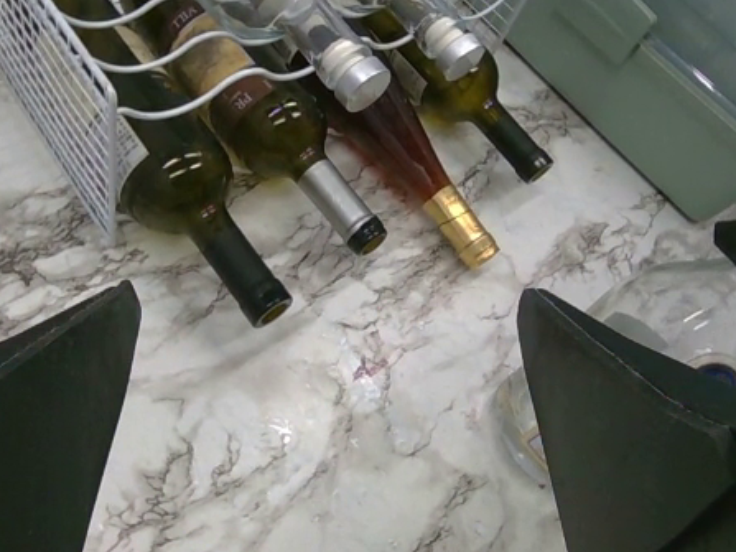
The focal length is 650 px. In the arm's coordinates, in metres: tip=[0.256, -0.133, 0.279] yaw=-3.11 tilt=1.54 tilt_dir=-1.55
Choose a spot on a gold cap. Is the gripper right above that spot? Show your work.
Gold cap: pixel (473, 243)
Where the gripper would land: (210, 543)
Offset right in the picture ≈ 0.164 m
Offset up in the picture ≈ 0.210 m
Picture right, in the arm's axes = (cos(yaw), sin(yaw)) = (cos(-3.11), sin(-3.11)) = (-1.000, -0.032)
Picture up, in the arm's axes = (-sin(yaw), cos(yaw)) = (0.032, -1.000)
Move = offset right × picture right + offset up × picture up = 0.164 × (-1.000, -0.032) + 0.210 × (0.032, -1.000) = (-0.157, -0.215) m
Target = tip + move = (0.256, -0.133) + (-0.157, -0.215) = (0.099, -0.348) m
Distance to move = √((-0.157)² + (-0.215)²) = 0.266 m
Lined up (within 0.02 m)? 0.266 ≥ 0.02, so no
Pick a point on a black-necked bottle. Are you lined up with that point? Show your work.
Black-necked bottle: pixel (173, 190)
Where the gripper would land: (210, 543)
Offset right in the picture ≈ -0.054 m
Offset up in the picture ≈ 0.180 m
Picture right, in the arm's axes = (cos(yaw), sin(yaw)) = (cos(-3.11), sin(-3.11)) = (-1.000, -0.032)
Picture up, in the arm's axes = (-sin(yaw), cos(yaw)) = (0.032, -1.000)
Move = offset right × picture right + offset up × picture up = -0.054 × (-1.000, -0.032) + 0.180 × (0.032, -1.000) = (0.060, -0.178) m
Target = tip + move = (0.256, -0.133) + (0.060, -0.178) = (0.316, -0.311) m
Distance to move = √(0.060² + (-0.178)²) = 0.188 m
Lined up (within 0.02 m)? 0.188 ≥ 0.02, so no
